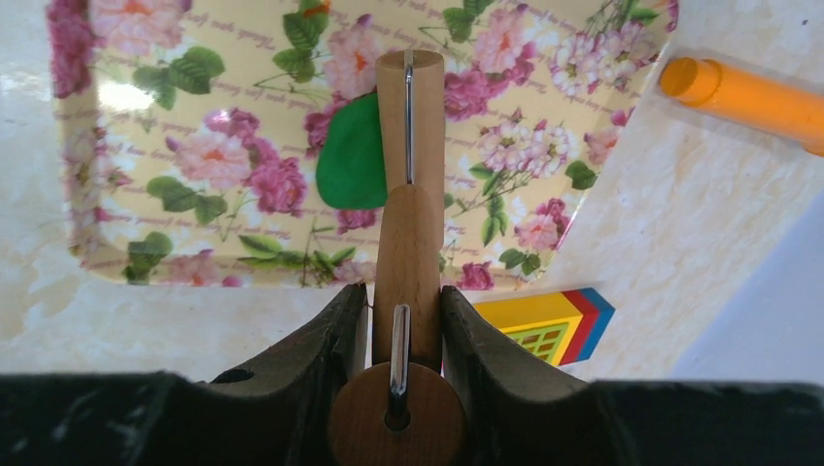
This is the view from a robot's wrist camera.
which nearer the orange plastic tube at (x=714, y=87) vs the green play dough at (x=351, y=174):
The green play dough.
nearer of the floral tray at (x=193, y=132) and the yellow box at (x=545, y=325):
The floral tray.
